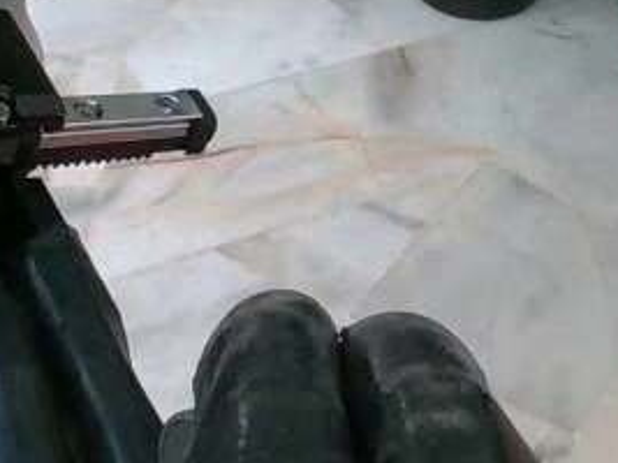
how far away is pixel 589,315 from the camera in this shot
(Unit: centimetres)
114.7 cm
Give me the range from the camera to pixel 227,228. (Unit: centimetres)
125.7 cm
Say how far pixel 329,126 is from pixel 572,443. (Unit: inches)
23.8 in
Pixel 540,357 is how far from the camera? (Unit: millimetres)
1102 mm
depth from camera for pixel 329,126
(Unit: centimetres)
140.0 cm
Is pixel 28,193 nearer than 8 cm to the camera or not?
no
